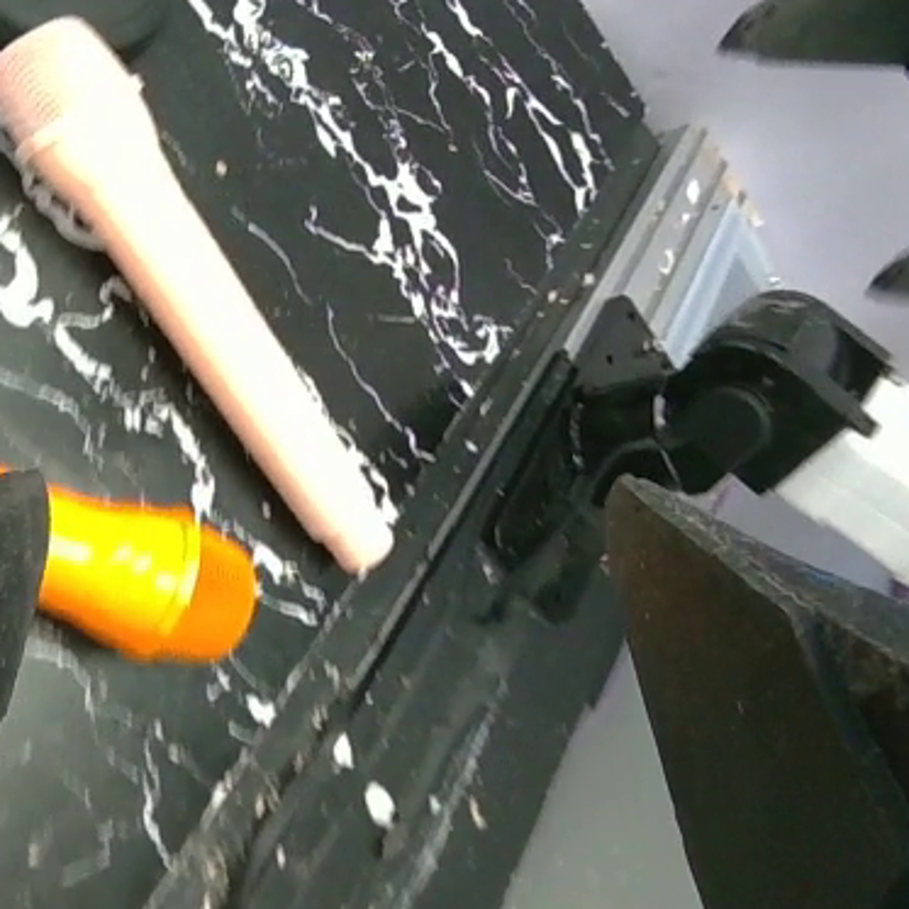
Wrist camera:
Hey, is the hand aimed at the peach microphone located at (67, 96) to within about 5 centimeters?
no
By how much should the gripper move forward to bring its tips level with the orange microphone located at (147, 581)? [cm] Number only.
6.2
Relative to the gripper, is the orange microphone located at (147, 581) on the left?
yes
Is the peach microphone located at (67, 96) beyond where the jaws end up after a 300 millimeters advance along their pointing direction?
no
